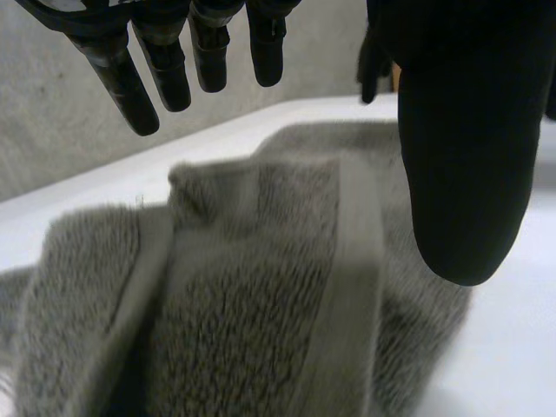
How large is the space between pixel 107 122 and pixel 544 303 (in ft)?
2.301

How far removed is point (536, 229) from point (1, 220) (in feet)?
2.095

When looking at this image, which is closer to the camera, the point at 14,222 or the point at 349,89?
the point at 14,222

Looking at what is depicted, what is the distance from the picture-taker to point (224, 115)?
0.828 meters

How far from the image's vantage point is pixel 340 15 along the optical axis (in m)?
1.044

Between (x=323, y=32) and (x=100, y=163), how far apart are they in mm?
740

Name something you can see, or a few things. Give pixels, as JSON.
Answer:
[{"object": "towel", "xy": [253, 304]}]

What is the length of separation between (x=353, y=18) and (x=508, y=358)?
1.139 m

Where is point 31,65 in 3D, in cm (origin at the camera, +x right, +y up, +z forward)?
(-40.8, 24.1, 55.7)

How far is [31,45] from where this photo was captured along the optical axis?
553 millimetres

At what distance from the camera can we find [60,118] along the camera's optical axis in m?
0.598

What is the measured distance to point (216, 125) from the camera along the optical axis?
0.811 metres

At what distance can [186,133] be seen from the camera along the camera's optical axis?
765mm

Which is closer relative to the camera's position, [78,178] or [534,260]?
[534,260]

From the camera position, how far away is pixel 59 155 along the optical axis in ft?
1.991

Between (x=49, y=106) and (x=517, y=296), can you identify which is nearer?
(x=517, y=296)

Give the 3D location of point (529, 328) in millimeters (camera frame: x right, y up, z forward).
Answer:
(163, -76, 219)

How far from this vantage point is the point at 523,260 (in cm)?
27.3
